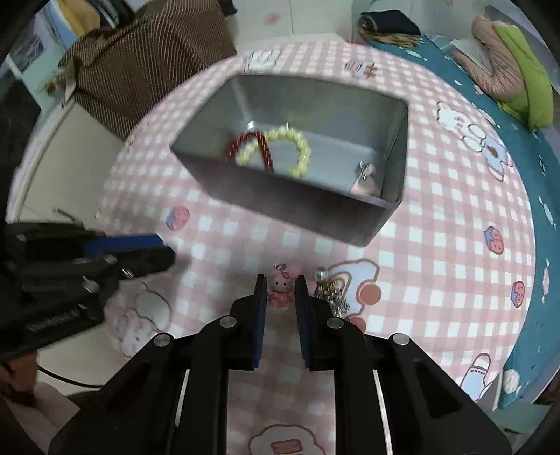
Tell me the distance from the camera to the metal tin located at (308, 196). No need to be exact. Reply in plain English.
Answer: Seen from the camera, the metal tin located at (308, 196) lies at a depth of 110mm.
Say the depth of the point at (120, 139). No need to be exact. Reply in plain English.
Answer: The depth of the point at (120, 139) is 693mm.
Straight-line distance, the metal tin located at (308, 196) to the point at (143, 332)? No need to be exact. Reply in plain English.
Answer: The metal tin located at (308, 196) and the point at (143, 332) are 179mm apart.
